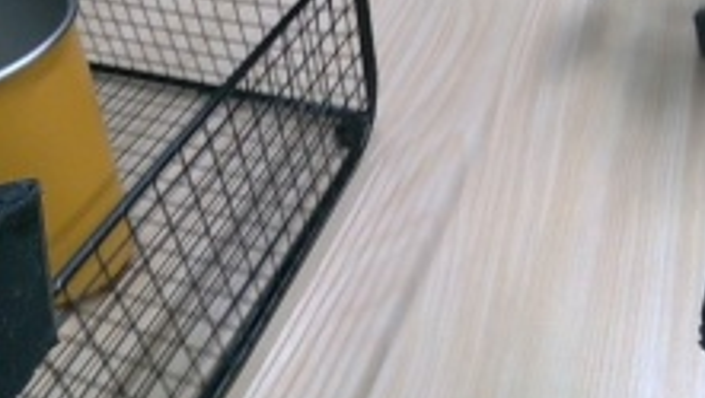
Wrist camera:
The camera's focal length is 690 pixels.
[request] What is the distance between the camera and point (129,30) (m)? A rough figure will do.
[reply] 0.47
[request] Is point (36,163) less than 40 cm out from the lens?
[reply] Yes.
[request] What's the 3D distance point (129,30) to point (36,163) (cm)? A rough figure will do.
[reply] 27
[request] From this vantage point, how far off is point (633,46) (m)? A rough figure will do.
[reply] 0.39
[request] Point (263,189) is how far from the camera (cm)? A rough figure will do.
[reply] 33
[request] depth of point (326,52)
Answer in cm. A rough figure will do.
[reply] 42
